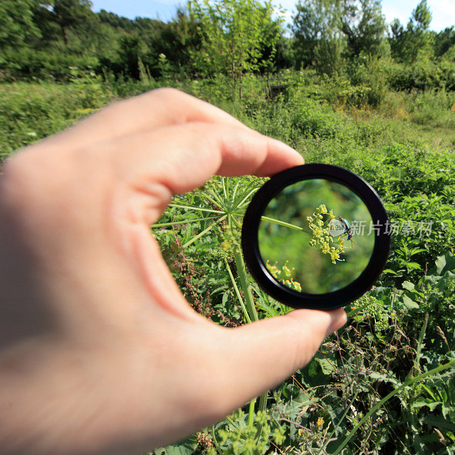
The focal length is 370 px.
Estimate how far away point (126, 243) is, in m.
0.092
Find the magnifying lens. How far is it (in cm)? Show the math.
Location: (315, 236)
Edges: (242, 242), (388, 231)
Size in the image = √((388 - 242)² + (242 - 231)²) = 146 px
Actual size ≈ 5.9 cm
Distance from the camera = focal length × actual size / size in the image = 370 × 5.9 / 146 = 15.0 cm
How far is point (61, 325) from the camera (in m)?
0.084
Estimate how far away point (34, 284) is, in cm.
8.4
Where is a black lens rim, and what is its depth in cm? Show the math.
Location: (303, 296)
Edges: (243, 226), (389, 248)
Size in the image = √((389 - 243)² + (248 - 226)²) = 148 px
Actual size ≈ 5.7 cm
Distance from the camera = focal length × actual size / size in the image = 370 × 5.7 / 148 = 14.2 cm
